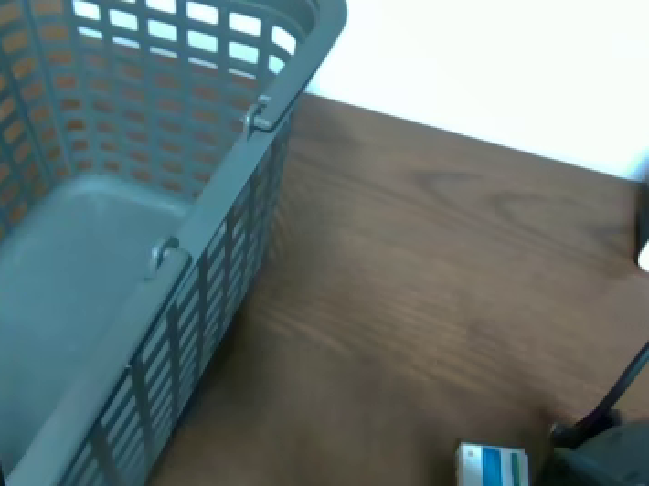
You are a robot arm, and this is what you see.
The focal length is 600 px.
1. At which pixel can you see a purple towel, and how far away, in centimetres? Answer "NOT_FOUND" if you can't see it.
NOT_FOUND
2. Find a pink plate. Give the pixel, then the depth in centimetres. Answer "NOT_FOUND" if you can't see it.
NOT_FOUND
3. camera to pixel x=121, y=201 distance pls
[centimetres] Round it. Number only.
58
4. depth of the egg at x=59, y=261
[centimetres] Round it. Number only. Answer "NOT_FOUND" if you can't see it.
NOT_FOUND
